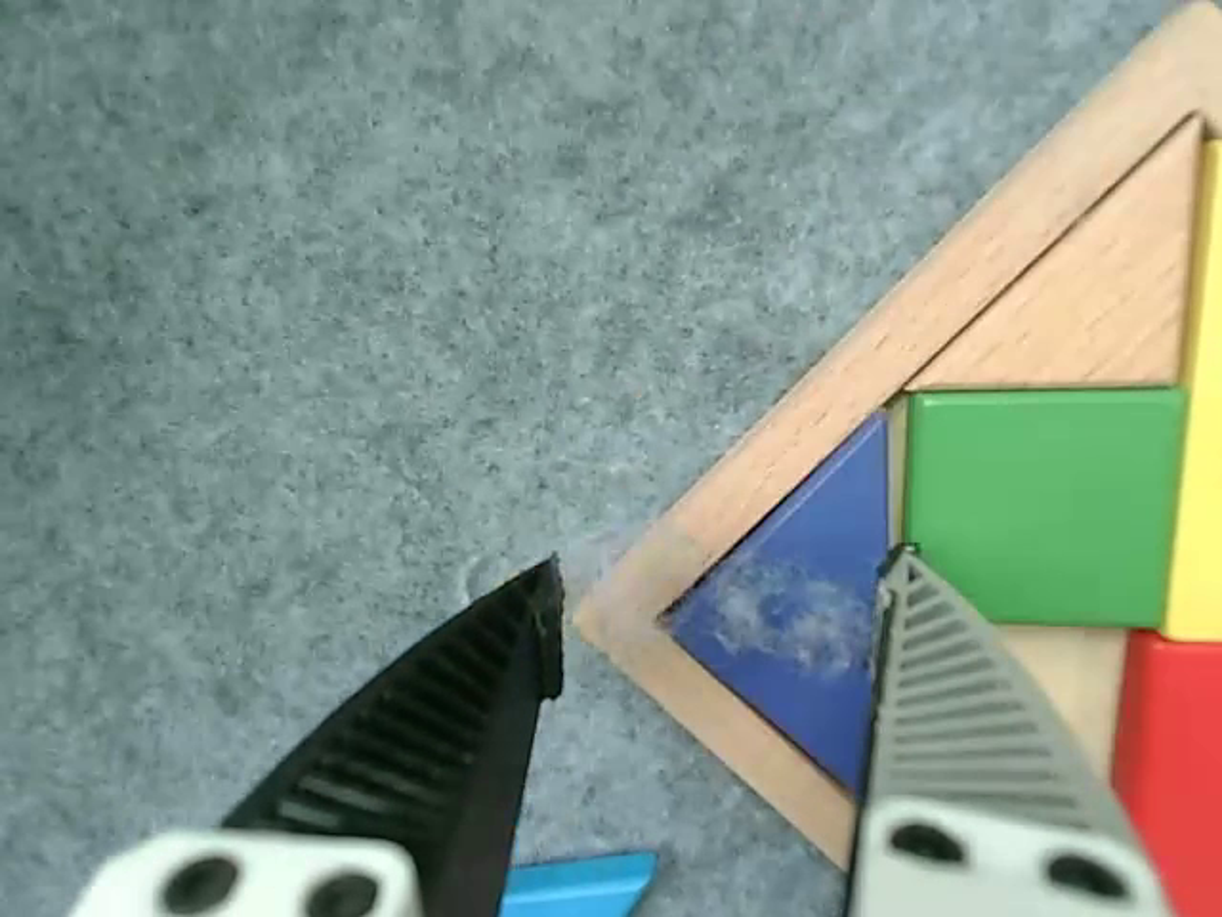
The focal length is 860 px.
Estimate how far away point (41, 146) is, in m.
0.144
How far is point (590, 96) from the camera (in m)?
0.128
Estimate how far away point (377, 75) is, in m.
0.132
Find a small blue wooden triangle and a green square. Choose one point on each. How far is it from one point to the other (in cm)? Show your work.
Small blue wooden triangle: at (604, 887), depth ~ 15.2 cm
Green square: at (1041, 491), depth ~ 12.1 cm
Gap in the image plane ~ 9.4 cm
Depth gap = 15.2 - 12.1 = 3.1 cm
Distance = sqrt(gap in the image plane**2 + depth gap**2) = sqrt(9.4**2 + 3.1**2) = 9.9 cm
